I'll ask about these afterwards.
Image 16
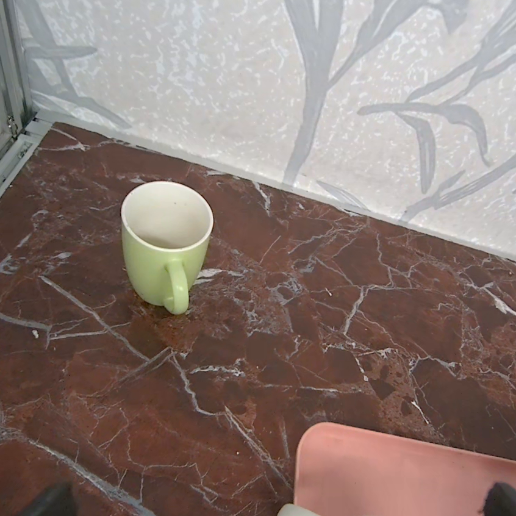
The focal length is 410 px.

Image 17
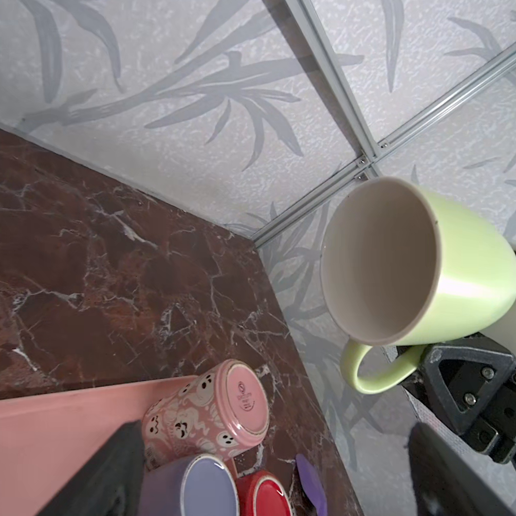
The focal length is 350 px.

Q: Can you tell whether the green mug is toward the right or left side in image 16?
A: left
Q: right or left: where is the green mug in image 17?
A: right
